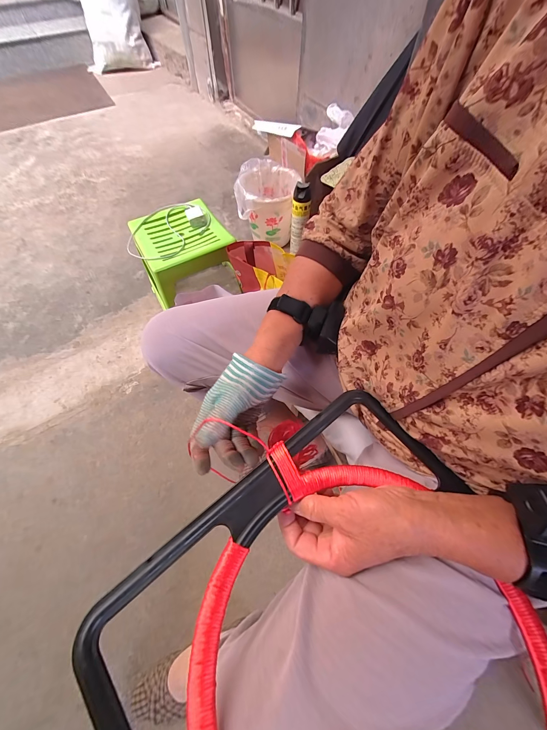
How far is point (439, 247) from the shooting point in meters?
0.193

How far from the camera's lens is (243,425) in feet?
1.130

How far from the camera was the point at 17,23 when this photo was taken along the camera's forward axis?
1596mm

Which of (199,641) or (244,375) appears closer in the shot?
(199,641)

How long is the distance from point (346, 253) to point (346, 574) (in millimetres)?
339

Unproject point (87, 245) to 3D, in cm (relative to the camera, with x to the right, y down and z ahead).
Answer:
(-78.9, -50.8, 115.0)

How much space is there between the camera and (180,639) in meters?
0.571

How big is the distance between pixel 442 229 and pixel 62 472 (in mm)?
947

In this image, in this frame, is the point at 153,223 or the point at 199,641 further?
the point at 153,223

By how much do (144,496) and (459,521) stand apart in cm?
72.2

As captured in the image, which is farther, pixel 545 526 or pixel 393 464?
pixel 393 464

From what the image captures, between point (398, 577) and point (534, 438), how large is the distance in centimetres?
15.4

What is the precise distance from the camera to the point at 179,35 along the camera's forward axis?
5.002 ft

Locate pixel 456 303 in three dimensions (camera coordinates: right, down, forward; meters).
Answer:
(0.129, -0.043, 0.190)

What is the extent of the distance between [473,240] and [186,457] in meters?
0.760

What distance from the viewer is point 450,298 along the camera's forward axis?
0.195m

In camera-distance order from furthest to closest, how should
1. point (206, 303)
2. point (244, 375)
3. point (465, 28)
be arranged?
point (206, 303), point (244, 375), point (465, 28)

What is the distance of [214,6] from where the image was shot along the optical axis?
1281mm

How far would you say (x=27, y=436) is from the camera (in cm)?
76.9

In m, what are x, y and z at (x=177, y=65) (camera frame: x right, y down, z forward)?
(-0.536, -1.661, 1.501)

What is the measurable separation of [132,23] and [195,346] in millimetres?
2096

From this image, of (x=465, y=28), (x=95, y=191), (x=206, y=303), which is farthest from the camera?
(x=95, y=191)

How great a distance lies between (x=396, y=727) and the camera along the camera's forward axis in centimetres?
18.2
